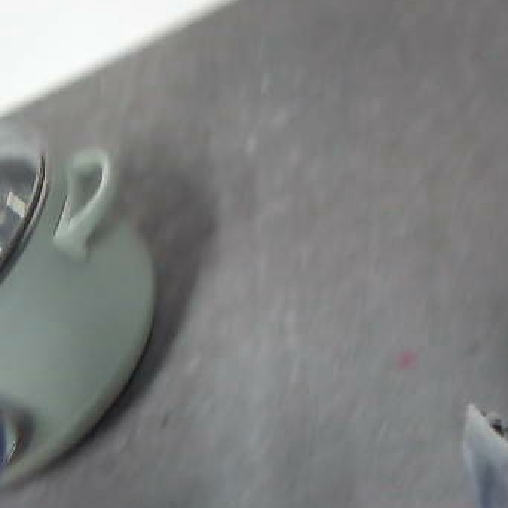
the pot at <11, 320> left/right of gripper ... Left.
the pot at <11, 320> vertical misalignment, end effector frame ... Down 0.074 m.
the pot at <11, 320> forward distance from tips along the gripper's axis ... 0.226 m.
